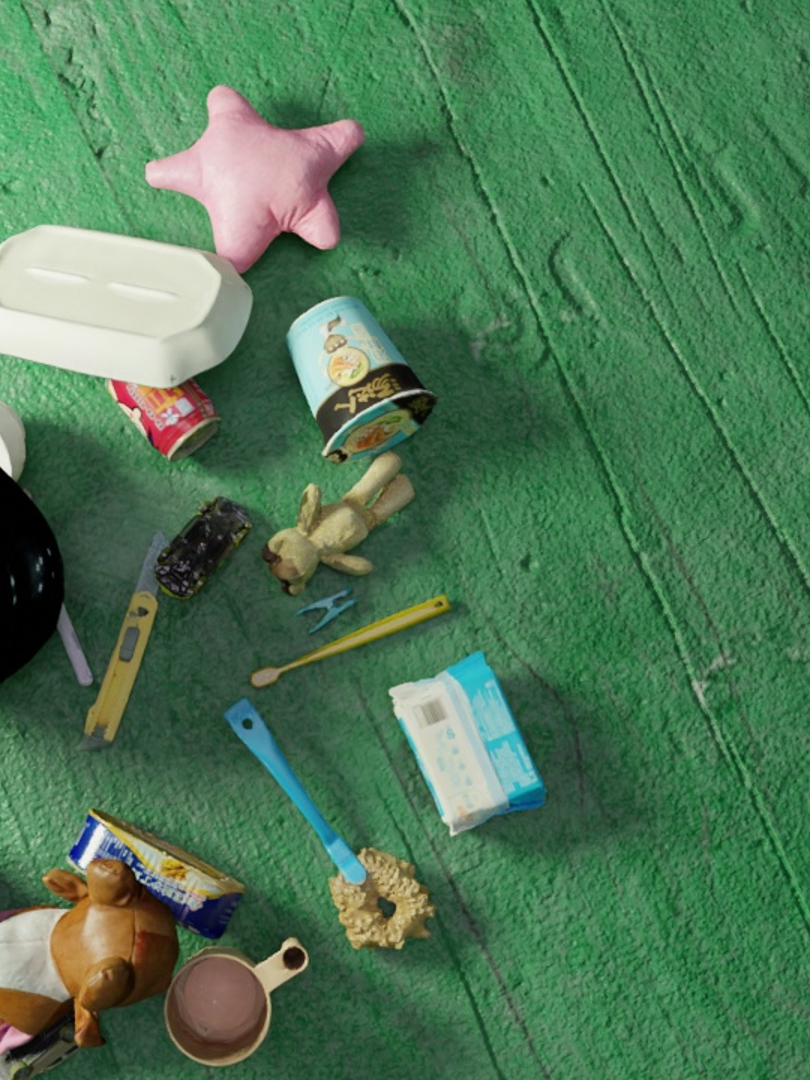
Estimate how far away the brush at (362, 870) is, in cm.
116.9
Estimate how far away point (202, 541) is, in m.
1.214
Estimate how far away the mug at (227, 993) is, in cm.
112.3
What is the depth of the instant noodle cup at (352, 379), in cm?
122.2
